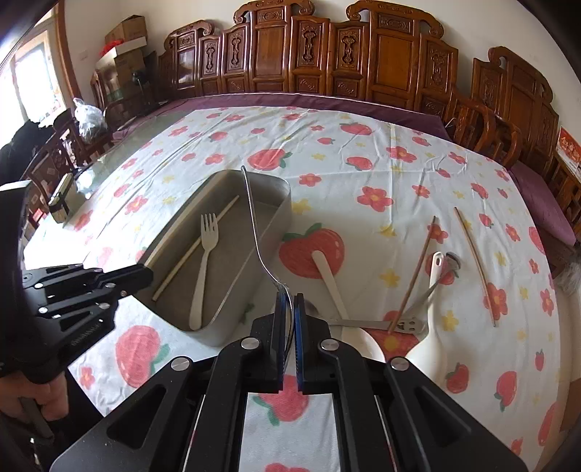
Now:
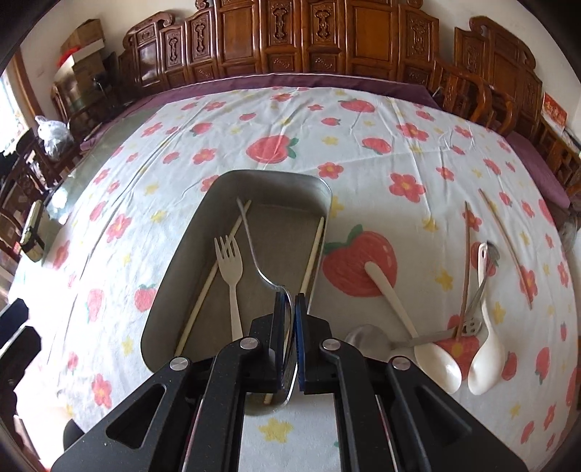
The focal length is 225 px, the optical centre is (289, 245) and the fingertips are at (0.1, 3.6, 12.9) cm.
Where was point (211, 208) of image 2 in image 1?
[205, 196]
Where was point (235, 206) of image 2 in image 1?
[225, 198]
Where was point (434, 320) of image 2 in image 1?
[369, 309]
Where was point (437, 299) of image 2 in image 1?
[377, 293]
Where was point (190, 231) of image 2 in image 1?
[186, 211]
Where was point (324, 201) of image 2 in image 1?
[286, 199]
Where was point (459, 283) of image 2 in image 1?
[404, 284]
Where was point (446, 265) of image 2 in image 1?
[395, 266]
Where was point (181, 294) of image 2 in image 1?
[168, 252]
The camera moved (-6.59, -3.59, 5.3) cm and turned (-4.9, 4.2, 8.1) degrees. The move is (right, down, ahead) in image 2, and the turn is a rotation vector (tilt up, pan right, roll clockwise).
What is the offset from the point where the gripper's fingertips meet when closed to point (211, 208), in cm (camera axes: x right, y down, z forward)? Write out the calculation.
Same point in image 1: (205, 196)
Lens distortion: too large to triangulate
Estimated depth ≈ 21.6 cm
Right of the camera ≈ -7.9 cm
Down from the camera ≈ -3.7 cm
Offset = (right, down, depth) - fingertips = (-7.9, -3.7, 21.6) - (0.1, 3.6, 12.9) = (-8.0, -7.3, 8.7) cm
If I closed now, would that point be between the fingertips? no
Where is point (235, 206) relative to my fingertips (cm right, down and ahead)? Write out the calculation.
Same point in image 1: (225, 198)
Lens distortion: too large to triangulate
Estimated depth ≈ 25.4 cm
Right of the camera ≈ -6.2 cm
Down from the camera ≈ -4.6 cm
Offset = (right, down, depth) - fingertips = (-6.2, -4.6, 25.4) - (0.1, 3.6, 12.9) = (-6.3, -8.2, 12.5) cm
If I closed now, would that point be between the fingertips? no
